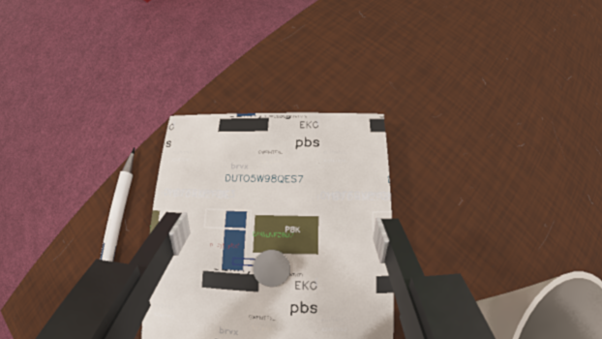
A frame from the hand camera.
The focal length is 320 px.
the depth at the coin at (271, 268)?
The camera is 18.5 centimeters from the coin at (271, 268).
Find the distance between the surface at (472, 158) and the pen at (117, 210).
Straight line: 28.1 centimeters.
38 centimeters — is the book at (285, 208) closer than that to the camera?
Yes
Let me know the depth of the pen at (117, 210).
It's roughly 21.7 centimeters from the lens.
